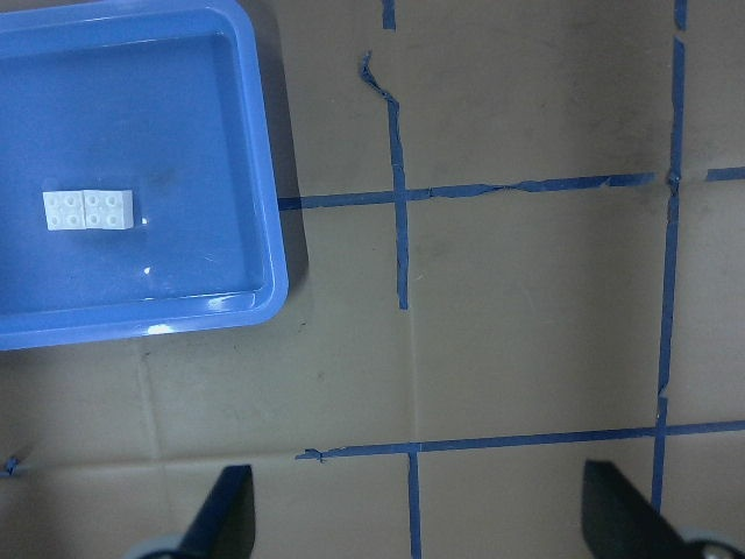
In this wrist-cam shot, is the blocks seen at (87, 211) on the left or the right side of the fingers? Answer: Left
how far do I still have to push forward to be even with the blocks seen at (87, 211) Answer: ~29.7 centimeters
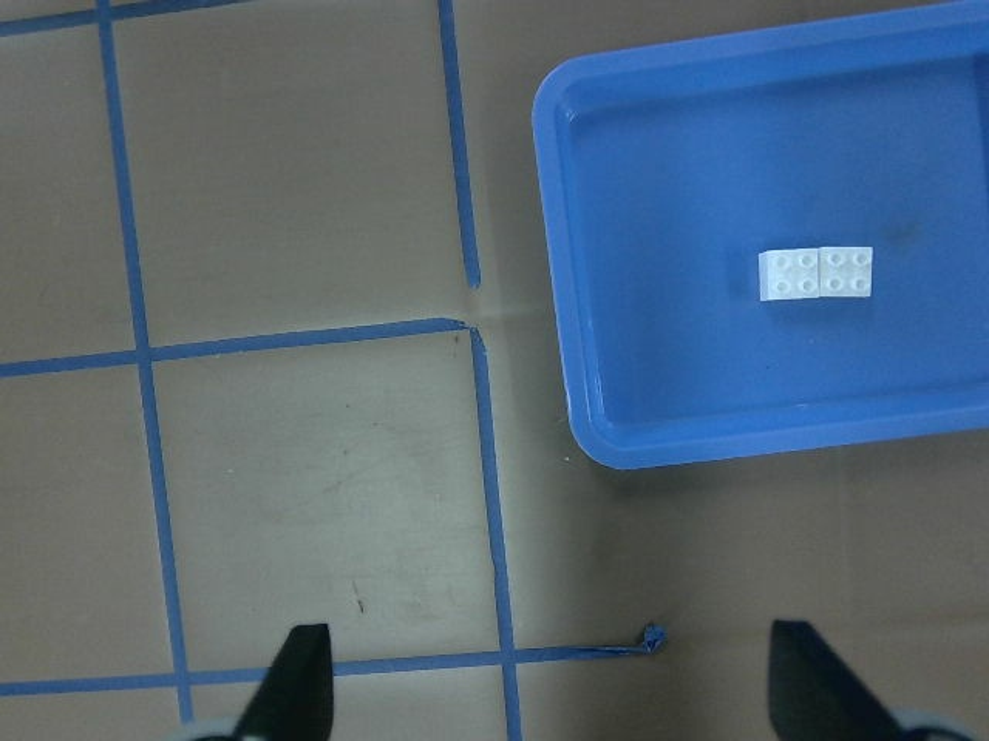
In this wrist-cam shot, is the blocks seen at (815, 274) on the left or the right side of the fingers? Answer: Right
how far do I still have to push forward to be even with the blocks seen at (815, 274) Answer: ~31.1 centimeters
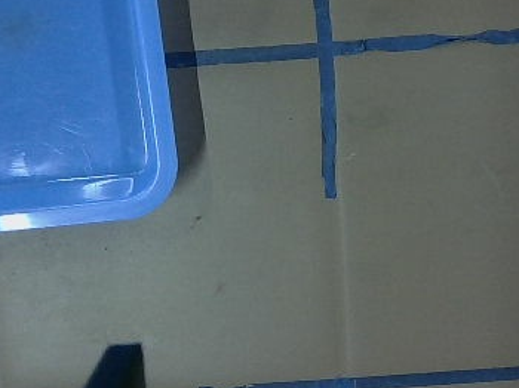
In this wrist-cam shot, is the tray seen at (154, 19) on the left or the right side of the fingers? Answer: Left
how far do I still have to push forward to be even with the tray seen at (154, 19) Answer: ~27.3 centimeters
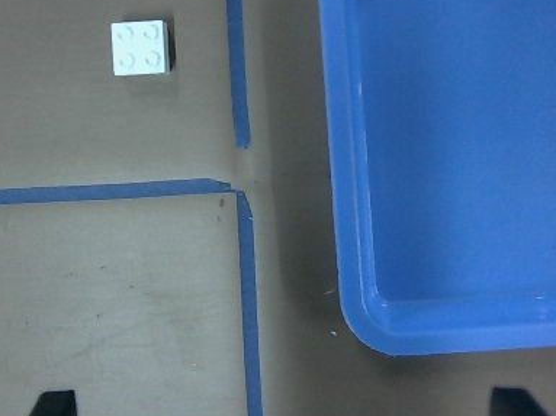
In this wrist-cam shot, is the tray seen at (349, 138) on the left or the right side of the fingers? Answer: Right
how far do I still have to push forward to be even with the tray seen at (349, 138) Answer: ~26.1 centimeters
